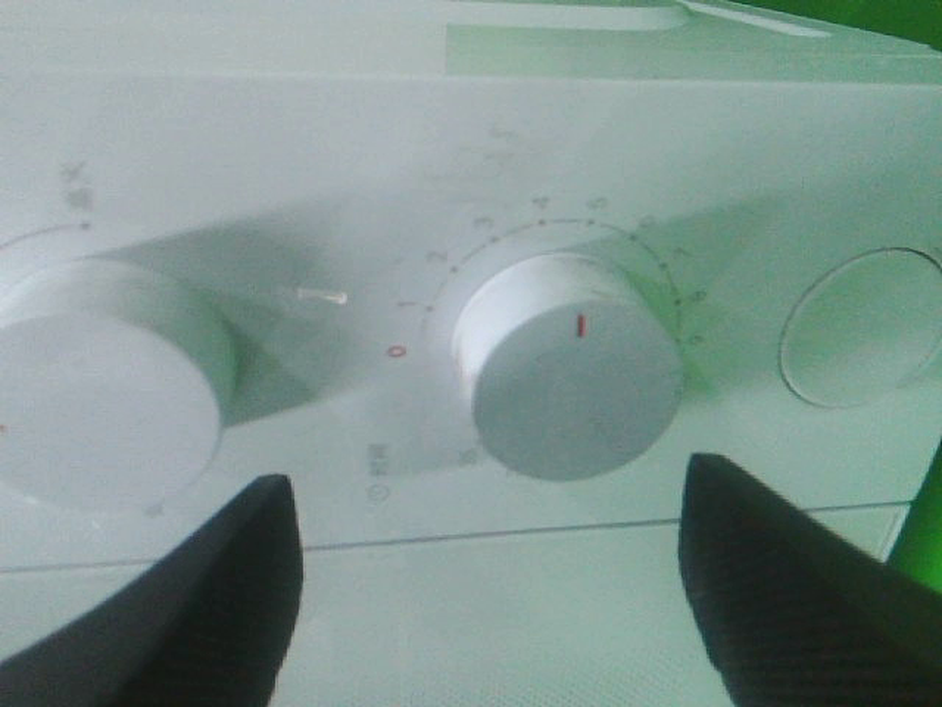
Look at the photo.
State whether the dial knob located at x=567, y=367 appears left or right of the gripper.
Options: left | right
right
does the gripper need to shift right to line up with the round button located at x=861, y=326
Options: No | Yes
Yes
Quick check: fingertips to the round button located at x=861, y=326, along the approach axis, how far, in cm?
2.7 centimetres
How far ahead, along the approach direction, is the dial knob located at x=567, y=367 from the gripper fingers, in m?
0.007 metres
